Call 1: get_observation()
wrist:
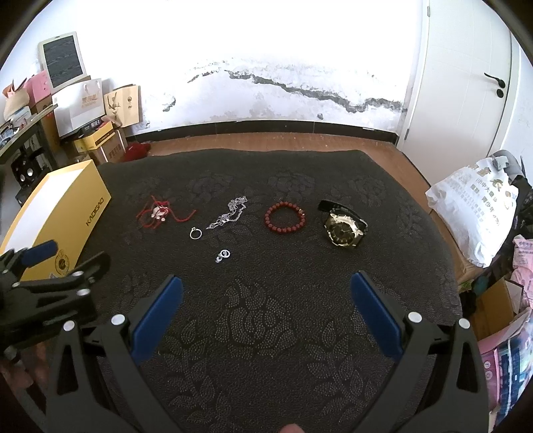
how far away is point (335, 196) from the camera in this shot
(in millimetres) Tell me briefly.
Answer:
The depth is 370 millimetres.
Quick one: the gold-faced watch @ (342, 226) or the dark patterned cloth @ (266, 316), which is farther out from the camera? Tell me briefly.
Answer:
It's the gold-faced watch.
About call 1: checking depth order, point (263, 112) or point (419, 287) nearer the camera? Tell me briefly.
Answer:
Looks like point (419, 287).
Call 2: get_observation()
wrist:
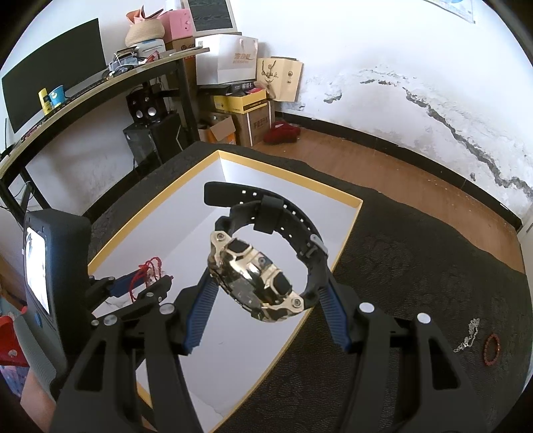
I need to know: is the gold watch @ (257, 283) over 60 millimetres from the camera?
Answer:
Yep
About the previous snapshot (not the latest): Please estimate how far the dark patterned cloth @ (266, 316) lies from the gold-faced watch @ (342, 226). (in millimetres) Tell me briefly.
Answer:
I get 158 millimetres.
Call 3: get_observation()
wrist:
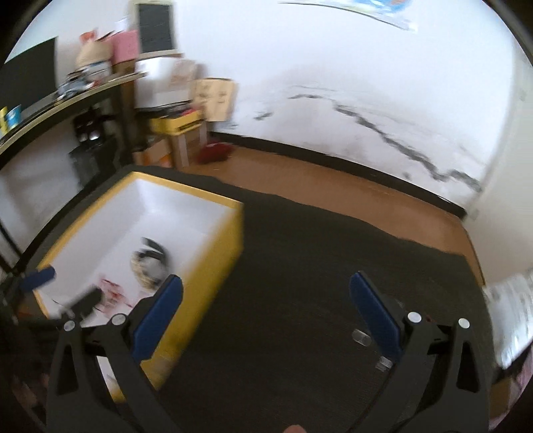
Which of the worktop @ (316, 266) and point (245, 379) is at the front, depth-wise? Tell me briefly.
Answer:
I'd say point (245, 379).
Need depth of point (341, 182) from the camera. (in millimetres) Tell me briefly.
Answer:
It's roughly 1432 millimetres from the lens.
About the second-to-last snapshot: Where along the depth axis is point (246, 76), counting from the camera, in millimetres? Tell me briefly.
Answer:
About 1219 millimetres from the camera.
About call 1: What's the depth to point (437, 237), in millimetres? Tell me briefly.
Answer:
Approximately 298 millimetres.
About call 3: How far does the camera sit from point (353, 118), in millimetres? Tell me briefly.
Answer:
Around 1251 millimetres.
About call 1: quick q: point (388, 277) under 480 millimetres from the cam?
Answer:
Yep
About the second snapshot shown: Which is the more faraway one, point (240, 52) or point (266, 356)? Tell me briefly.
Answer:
Point (240, 52) is farther.
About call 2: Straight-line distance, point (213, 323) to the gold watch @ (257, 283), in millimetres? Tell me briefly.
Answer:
It comes to 210 millimetres.
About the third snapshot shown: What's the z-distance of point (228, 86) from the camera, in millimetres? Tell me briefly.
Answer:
About 1295 millimetres from the camera.
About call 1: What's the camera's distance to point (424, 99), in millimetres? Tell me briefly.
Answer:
1016 millimetres from the camera.
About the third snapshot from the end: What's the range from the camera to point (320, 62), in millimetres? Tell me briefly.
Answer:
Roughly 1147 millimetres from the viewpoint.
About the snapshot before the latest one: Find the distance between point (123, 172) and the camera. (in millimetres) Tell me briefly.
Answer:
It's 1117 millimetres away.
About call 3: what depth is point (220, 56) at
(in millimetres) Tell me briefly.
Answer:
About 1207 millimetres from the camera.
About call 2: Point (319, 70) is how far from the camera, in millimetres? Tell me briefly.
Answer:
It's about 1166 millimetres away.
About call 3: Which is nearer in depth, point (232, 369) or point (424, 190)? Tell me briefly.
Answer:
Point (232, 369) is closest.
